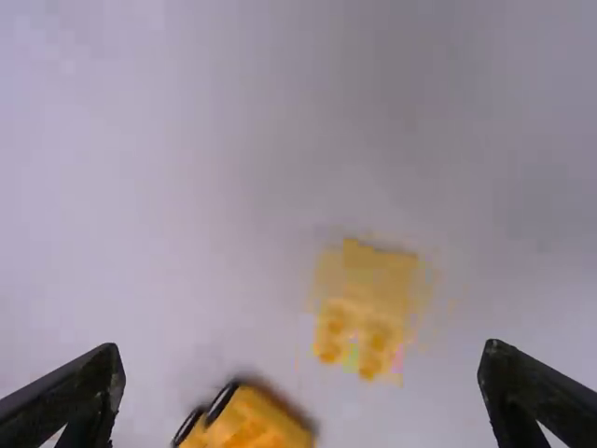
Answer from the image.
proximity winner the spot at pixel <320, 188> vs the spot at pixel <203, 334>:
the spot at pixel <320, 188>
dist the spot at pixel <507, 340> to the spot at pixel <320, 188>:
9.4 cm
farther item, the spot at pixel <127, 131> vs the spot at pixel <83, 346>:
the spot at pixel <83, 346>
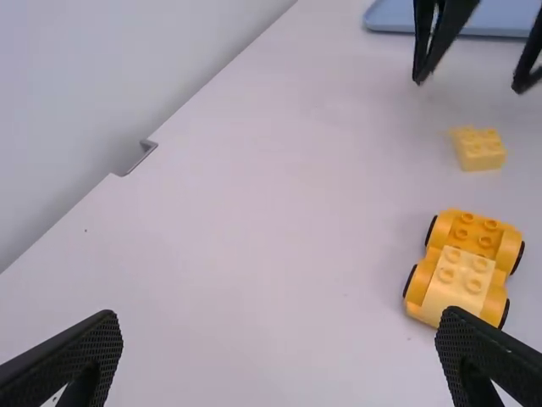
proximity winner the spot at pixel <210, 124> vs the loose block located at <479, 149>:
the loose block located at <479, 149>
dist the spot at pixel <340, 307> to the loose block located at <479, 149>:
18.9 cm
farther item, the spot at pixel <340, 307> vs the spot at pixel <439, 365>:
the spot at pixel <340, 307>
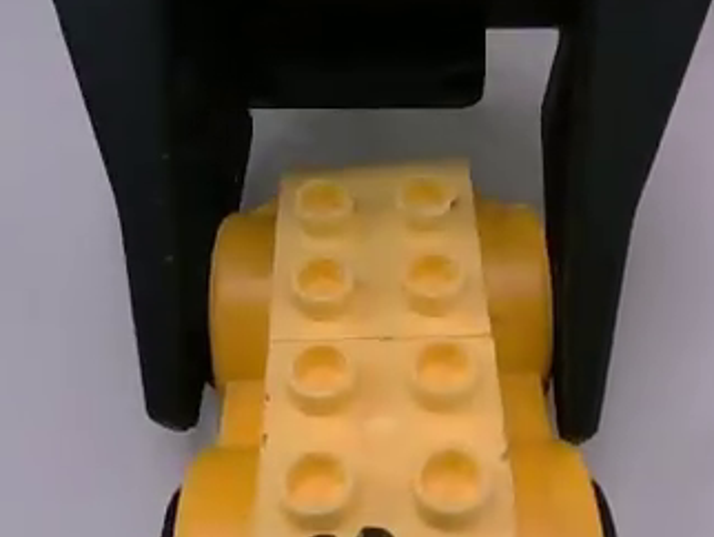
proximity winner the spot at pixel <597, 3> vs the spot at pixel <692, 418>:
the spot at pixel <597, 3>
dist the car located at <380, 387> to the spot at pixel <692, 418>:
6.9 cm
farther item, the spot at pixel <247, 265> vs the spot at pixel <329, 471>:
the spot at pixel <247, 265>
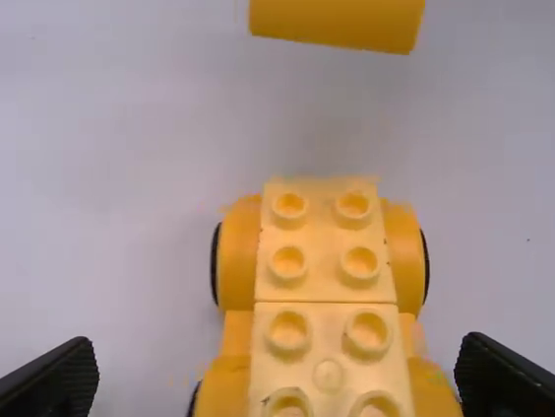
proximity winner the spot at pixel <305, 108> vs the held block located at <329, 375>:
the held block located at <329, 375>
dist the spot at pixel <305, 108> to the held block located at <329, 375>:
14.2 cm
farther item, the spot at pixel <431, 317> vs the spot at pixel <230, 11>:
the spot at pixel <230, 11>
